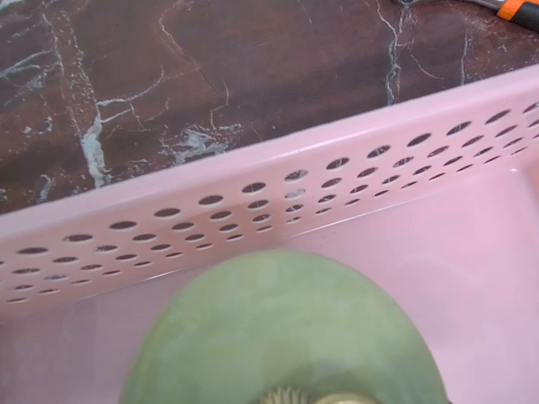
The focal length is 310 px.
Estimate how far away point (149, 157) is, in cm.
18.0
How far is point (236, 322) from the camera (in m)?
0.072
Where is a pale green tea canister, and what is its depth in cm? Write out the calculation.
Position in the image: (271, 341)
Endpoints: (126, 380), (441, 380)
Apparent size = 441 - 126 = 315 px
Physical size ~ 7.5 cm
Distance from the camera = focal length * physical size / apparent size = 310 * 7.5 / 315 = 7.4 cm
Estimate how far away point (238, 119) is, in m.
0.184
